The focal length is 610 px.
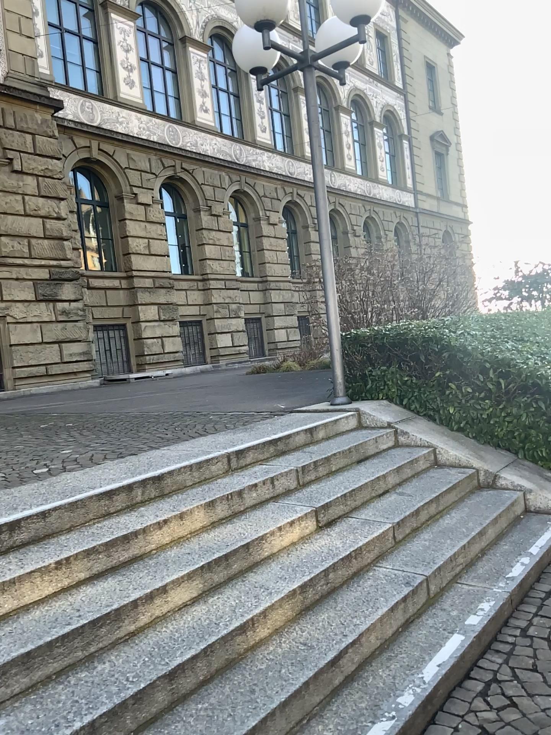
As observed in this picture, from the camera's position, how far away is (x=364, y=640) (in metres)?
2.66

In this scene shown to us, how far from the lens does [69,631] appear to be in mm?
2314

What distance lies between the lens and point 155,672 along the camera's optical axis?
2.22m

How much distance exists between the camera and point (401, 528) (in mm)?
3709

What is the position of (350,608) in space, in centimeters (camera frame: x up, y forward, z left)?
(-118, 288, -36)

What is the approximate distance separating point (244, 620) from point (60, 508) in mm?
1132

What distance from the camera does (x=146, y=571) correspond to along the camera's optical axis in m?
2.77

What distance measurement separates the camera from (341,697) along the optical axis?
7.99 ft

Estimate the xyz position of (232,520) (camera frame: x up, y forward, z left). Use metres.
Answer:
(-0.90, 3.43, 0.24)

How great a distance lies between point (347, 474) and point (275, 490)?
647mm

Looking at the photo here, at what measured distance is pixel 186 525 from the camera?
3.23 metres

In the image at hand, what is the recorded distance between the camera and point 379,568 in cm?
329

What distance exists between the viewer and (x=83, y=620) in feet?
7.77

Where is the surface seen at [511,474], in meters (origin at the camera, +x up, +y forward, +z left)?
(-0.89, 4.74, -1.84)

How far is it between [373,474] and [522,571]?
118cm

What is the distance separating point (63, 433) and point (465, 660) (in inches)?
138

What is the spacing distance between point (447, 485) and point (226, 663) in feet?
7.92
